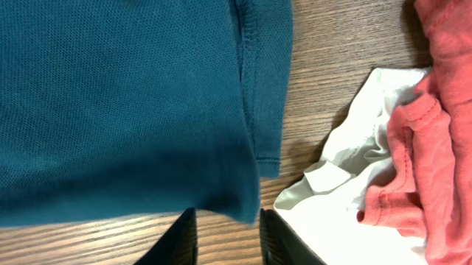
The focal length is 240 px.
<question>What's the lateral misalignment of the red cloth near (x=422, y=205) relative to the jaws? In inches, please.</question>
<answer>Right 4.4 in.</answer>
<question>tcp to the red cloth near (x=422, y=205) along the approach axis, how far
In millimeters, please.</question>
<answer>Approximately 40 mm.</answer>
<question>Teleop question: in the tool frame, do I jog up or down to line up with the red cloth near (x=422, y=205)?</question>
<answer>Down.</answer>
